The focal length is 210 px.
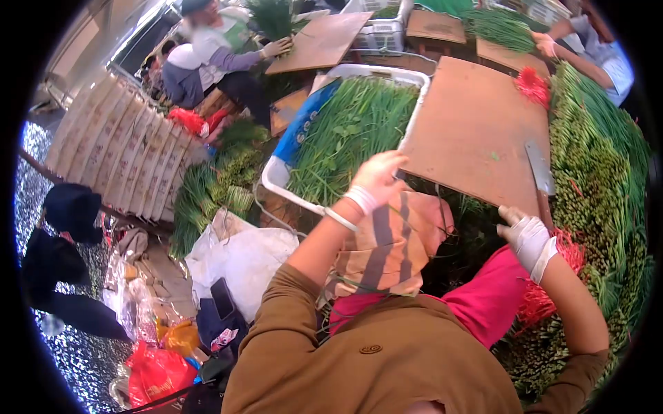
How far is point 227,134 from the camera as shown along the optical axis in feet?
4.269

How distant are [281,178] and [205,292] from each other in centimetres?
56.1

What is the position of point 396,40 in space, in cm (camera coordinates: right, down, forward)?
(38.7, -112.5, 105.6)

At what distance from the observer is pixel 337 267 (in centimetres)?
48.6

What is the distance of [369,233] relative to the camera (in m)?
0.448

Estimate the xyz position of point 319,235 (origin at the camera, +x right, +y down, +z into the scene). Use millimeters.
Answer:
(-34, 48, 368)

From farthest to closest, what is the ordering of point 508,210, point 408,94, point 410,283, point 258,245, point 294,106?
point 294,106 → point 408,94 → point 258,245 → point 410,283 → point 508,210

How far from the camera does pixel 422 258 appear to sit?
51.4cm

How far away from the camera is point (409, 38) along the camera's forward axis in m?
1.138

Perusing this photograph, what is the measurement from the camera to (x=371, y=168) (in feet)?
1.320

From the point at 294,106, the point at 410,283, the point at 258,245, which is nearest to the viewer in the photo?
the point at 410,283

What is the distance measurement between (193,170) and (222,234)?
72.8cm

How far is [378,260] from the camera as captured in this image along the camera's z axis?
0.444m

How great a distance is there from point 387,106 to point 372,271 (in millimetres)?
644

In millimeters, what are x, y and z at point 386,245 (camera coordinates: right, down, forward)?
(101, 82, 445)

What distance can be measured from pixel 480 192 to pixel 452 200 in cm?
26.9

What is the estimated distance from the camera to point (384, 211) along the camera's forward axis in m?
0.458

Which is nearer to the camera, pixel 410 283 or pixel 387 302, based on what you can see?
pixel 387 302

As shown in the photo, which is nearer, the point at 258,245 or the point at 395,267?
the point at 395,267

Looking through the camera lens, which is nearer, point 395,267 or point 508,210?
point 508,210

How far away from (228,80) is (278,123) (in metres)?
0.515

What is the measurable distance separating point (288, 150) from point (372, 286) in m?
0.626

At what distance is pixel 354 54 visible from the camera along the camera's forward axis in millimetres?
1051
